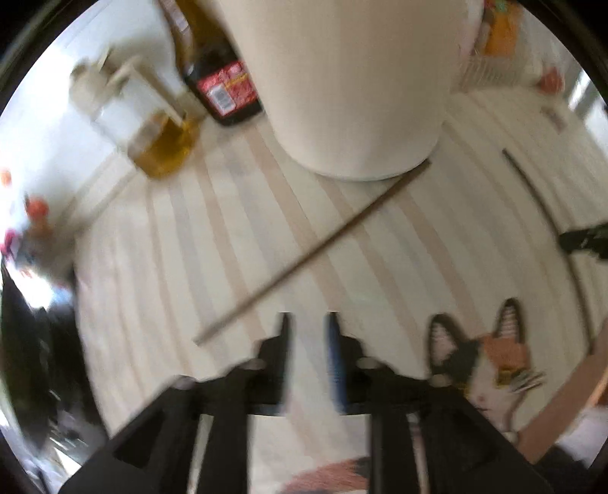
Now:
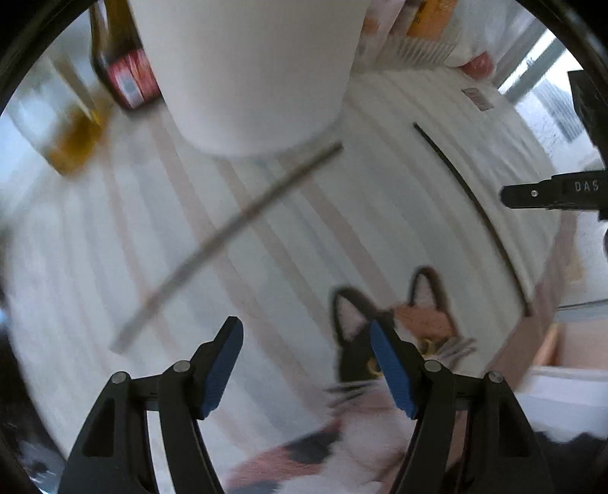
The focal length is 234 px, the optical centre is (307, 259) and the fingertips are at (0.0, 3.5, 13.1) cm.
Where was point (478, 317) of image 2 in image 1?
[550, 352]
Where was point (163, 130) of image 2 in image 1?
[262, 144]
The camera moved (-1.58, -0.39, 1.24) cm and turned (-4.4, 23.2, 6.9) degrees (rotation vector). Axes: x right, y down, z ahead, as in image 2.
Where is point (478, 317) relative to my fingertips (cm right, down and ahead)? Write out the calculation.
Match in image 1: (550, 352)
Lens distortion: too large to triangulate
Depth by eye ≈ 16.8 cm
Right of the camera ≈ 15.8 cm
Down from the camera ≈ 5.4 cm
Offset = (right, down, depth) - fingertips = (15.8, 5.4, 16.8) - (0.0, 3.5, 13.1) = (15.8, 1.9, 3.7) cm
Is that point where the fingertips would close? no
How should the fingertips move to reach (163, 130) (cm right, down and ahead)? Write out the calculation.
Match in image 1: (262, 144)
Lens distortion: too large to triangulate
Depth by eye ≈ 16.7 cm
Right of the camera ≈ -13.8 cm
Down from the camera ≈ -12.4 cm
Offset = (right, down, depth) - fingertips = (-13.8, -12.4, 16.7) - (0.0, 3.5, 13.1) = (-13.8, -15.9, 3.6) cm
Is that point where the fingertips would close? no
